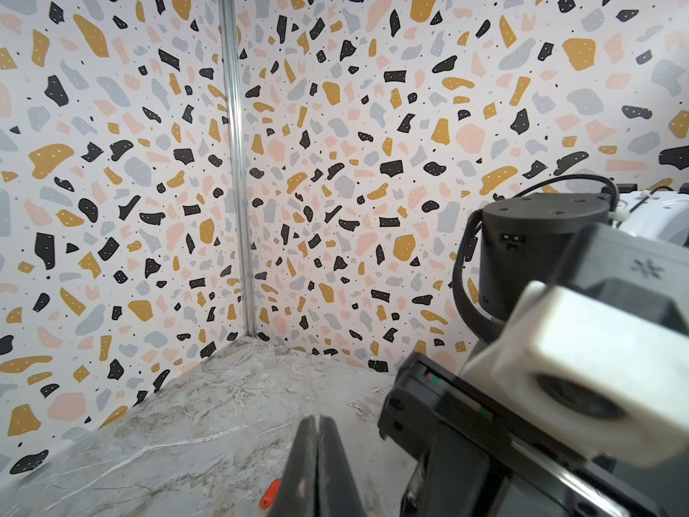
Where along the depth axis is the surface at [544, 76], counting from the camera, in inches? Approximately 24.5 inches.
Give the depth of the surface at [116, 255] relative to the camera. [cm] The surface at [116, 255] sits about 56.5 centimeters away.
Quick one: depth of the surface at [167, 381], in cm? 69.0 centimeters or so.
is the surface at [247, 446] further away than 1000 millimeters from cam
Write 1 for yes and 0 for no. 0
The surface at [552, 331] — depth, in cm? About 7.2 centimeters.
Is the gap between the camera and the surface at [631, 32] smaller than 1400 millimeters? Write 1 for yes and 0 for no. 1
